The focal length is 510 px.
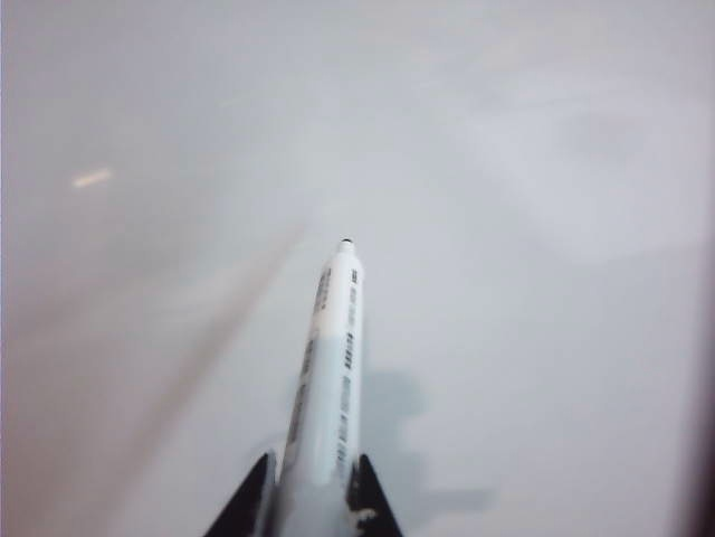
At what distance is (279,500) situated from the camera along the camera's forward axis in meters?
0.09

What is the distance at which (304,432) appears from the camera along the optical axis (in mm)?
104

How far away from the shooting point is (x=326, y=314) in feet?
0.46

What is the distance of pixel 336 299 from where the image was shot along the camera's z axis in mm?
148
